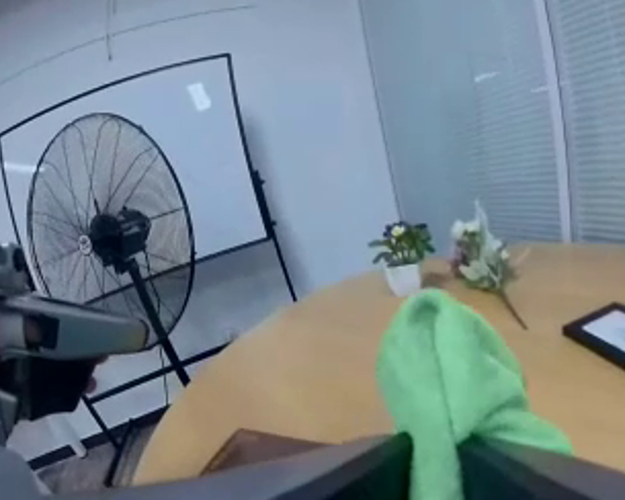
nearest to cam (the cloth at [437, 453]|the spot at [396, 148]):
the cloth at [437, 453]
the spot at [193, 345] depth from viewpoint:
176.1 cm
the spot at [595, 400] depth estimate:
18.5 cm
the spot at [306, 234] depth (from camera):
175.6 cm
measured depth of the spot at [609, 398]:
17.7 cm
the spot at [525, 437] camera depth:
7.8 cm
